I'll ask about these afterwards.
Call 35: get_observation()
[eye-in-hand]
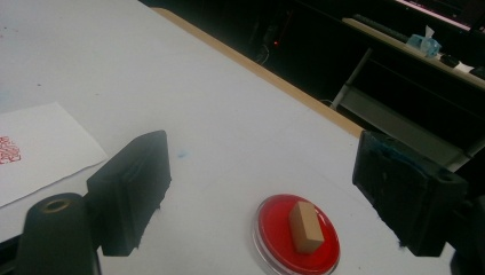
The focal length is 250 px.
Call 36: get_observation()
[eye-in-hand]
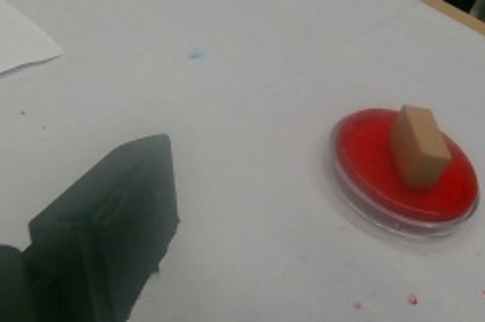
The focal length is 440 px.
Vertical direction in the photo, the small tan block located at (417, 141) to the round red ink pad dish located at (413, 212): down.
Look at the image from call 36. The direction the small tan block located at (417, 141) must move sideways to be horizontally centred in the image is left.
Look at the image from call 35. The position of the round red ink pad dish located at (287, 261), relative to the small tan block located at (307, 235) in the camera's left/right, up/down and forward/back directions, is 14mm to the left, 22mm down and 4mm forward.
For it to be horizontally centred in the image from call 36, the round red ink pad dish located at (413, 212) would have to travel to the left.
